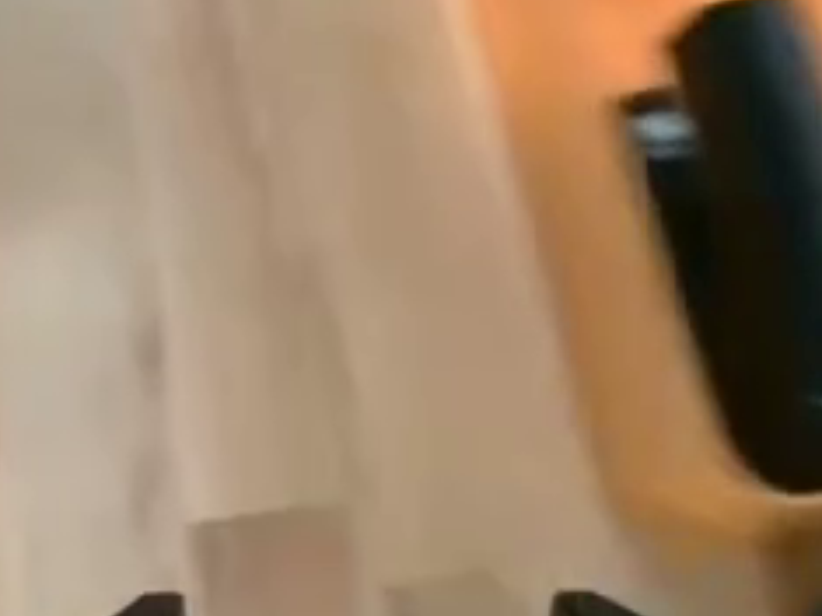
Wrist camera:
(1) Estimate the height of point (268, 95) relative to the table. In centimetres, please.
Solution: 0.0
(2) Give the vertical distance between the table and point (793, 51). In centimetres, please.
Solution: 5.6
